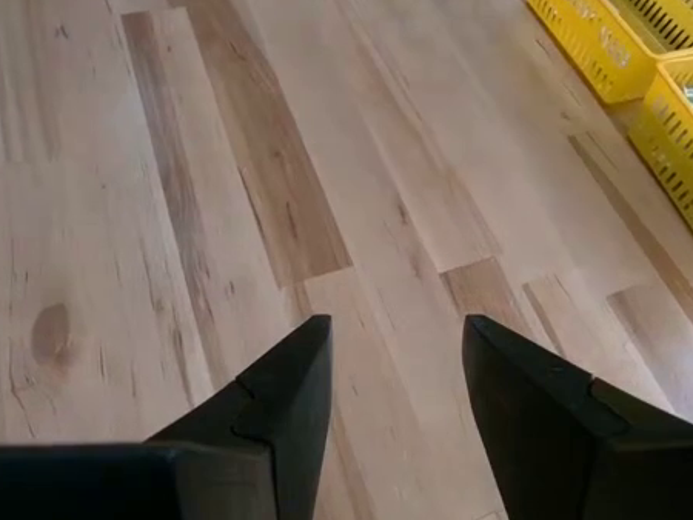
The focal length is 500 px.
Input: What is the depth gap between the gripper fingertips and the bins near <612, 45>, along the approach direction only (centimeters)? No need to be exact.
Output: Roughly 27 cm.
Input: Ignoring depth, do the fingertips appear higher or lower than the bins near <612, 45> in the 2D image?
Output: Lower.
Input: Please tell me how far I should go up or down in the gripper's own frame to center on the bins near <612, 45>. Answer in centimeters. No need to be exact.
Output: 7 cm up.
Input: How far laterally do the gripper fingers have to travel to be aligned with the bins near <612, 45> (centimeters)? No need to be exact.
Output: 16 cm to the right.
